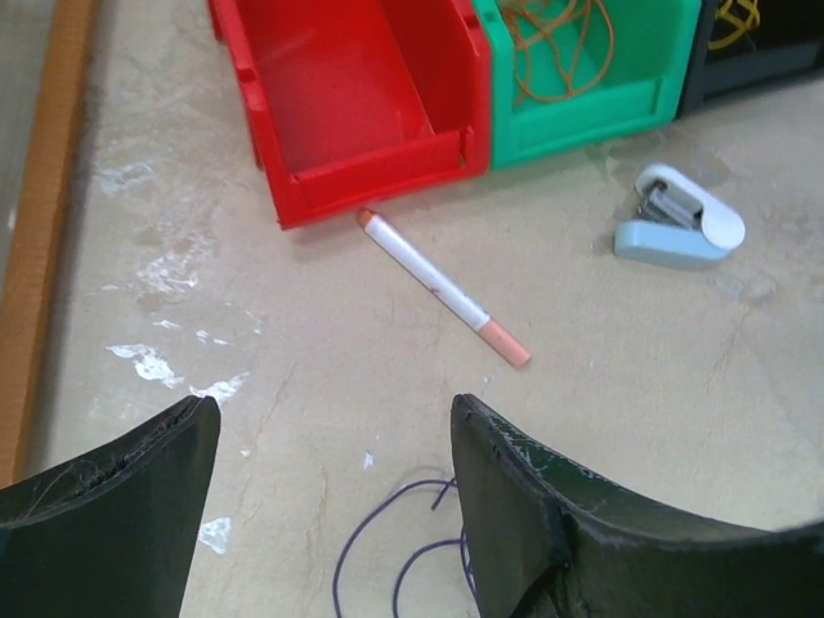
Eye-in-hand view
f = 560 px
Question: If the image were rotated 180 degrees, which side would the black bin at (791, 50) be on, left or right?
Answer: left

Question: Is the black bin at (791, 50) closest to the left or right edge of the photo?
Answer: right

